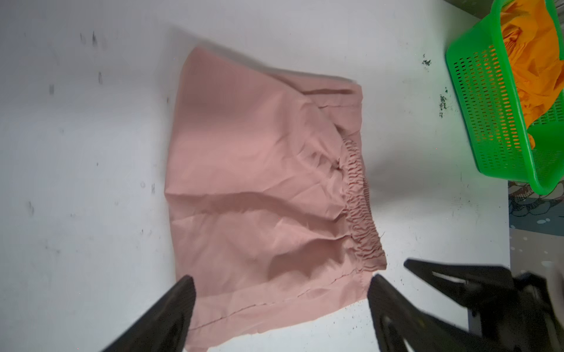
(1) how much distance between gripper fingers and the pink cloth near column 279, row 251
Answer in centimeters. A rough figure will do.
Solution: 12
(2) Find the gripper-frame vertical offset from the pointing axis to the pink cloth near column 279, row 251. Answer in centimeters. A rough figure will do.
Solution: down by 8
